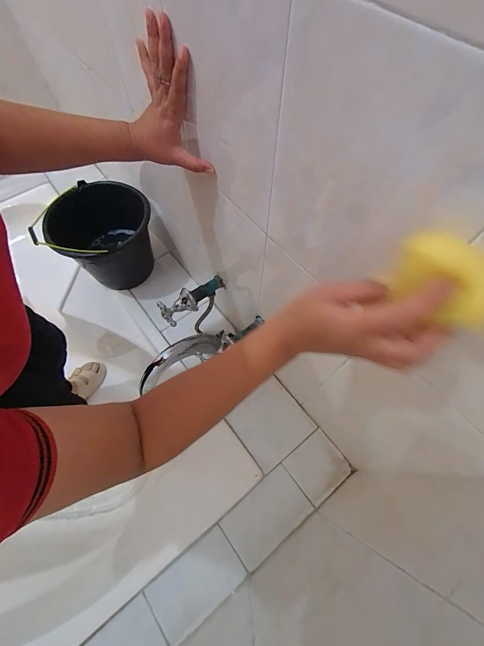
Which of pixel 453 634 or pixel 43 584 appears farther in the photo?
pixel 43 584

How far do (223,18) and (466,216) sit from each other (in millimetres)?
282

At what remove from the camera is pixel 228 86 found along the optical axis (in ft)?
1.029

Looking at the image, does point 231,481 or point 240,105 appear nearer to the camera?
point 240,105

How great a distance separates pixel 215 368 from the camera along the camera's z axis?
1.057ft

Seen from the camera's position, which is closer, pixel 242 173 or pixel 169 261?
pixel 242 173

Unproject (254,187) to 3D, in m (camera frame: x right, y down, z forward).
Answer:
(0.016, -0.180, 0.380)

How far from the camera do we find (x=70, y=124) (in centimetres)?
39.5

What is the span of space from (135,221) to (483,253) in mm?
992

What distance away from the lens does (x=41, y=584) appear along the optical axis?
28.40 inches

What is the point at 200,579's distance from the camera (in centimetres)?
61.5

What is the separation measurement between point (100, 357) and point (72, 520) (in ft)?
1.928

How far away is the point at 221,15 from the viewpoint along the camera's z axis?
0.268 meters

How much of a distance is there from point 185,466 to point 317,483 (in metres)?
0.342

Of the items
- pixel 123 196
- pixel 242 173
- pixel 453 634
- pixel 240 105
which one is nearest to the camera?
pixel 453 634

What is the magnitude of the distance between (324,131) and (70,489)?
0.399m

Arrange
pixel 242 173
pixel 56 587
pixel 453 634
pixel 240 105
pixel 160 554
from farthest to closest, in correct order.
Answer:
pixel 56 587 → pixel 160 554 → pixel 242 173 → pixel 240 105 → pixel 453 634

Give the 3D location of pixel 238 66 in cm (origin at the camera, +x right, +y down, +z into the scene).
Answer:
(-0.4, -25.8, 28.8)

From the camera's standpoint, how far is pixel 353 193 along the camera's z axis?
252 mm

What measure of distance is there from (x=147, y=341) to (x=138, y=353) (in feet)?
1.274

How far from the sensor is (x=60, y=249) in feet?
2.460

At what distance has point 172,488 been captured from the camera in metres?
0.733

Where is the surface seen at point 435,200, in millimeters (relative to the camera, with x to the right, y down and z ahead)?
(138, -87, 205)
